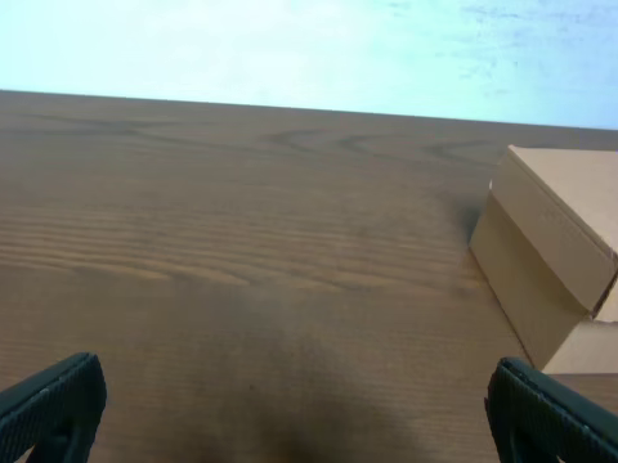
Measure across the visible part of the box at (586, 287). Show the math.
True span ≈ 15.8 cm
Edge pixels: (586, 151), (586, 372)
Span in pixels = 372 − 151 = 221 px
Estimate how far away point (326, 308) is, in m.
0.312
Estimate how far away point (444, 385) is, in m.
0.266
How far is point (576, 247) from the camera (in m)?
0.237
